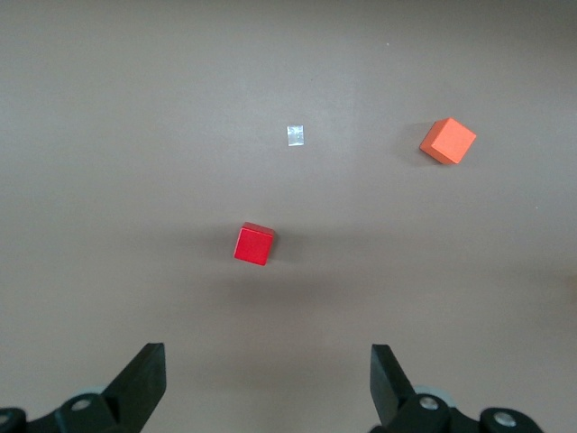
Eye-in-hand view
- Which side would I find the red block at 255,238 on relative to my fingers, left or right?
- left
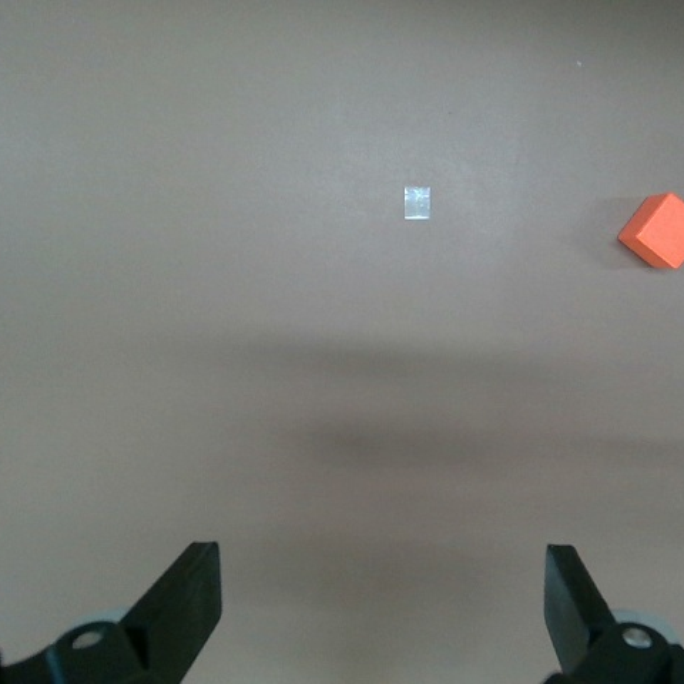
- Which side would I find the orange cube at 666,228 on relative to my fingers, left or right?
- right
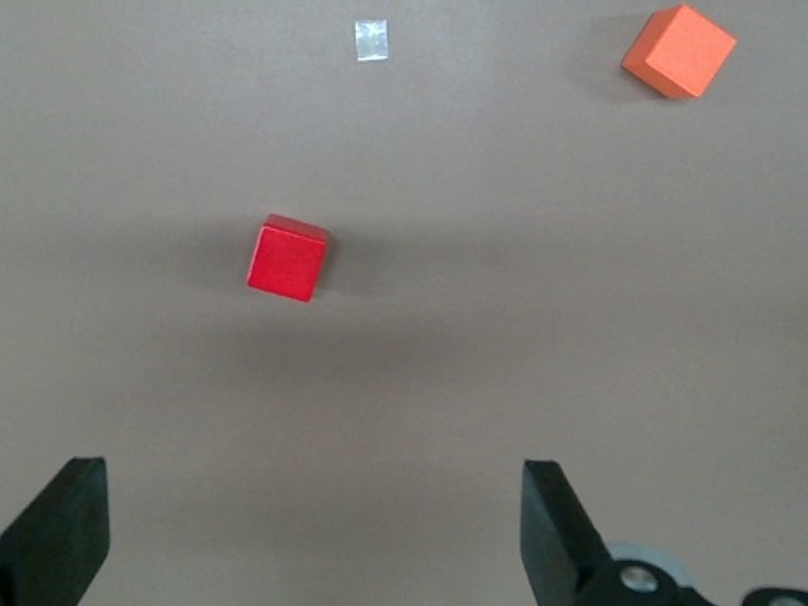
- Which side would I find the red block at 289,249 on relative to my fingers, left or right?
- left
